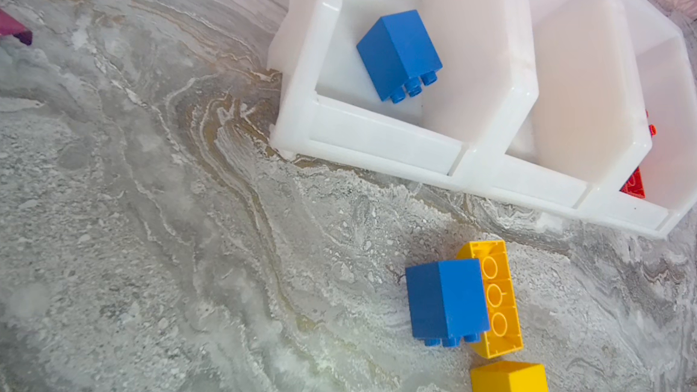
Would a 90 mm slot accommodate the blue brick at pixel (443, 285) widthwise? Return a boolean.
True
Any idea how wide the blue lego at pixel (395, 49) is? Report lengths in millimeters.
Maybe 43 mm.
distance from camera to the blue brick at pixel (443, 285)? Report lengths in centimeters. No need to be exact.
22 cm.
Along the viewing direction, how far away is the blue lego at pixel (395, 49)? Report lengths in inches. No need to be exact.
Depth: 9 in.
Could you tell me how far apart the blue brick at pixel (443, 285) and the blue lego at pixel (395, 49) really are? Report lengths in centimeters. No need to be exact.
Roughly 13 cm in a straight line.
